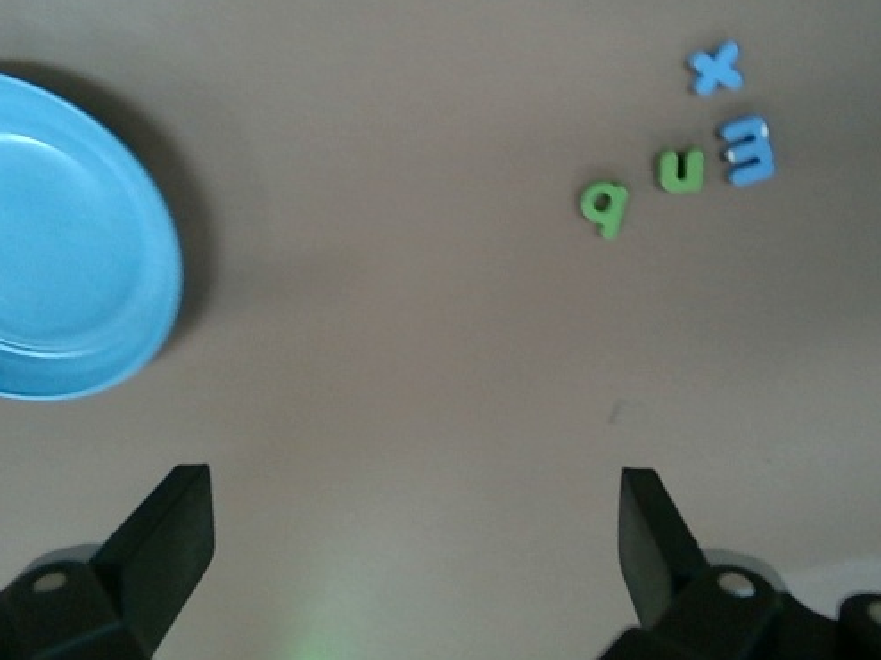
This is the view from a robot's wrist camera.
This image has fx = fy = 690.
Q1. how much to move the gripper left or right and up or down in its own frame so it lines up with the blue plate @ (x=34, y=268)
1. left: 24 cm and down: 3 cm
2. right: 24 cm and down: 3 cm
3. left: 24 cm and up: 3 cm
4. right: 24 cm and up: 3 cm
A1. 3.

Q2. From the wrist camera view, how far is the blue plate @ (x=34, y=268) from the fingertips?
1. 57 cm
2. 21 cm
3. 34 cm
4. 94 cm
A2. 3.

